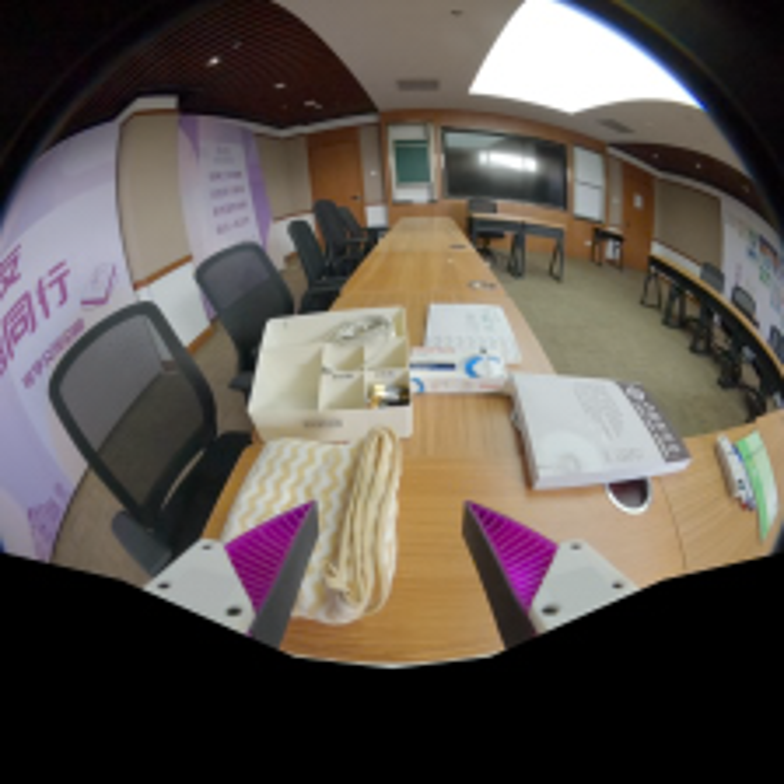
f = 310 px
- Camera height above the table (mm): 292
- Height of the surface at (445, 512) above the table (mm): 0
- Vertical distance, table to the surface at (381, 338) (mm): 92
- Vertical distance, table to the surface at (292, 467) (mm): 66
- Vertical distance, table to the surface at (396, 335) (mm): 91
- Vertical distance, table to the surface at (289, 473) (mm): 66
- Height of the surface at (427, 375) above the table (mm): 27
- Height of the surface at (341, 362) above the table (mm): 71
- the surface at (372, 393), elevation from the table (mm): 56
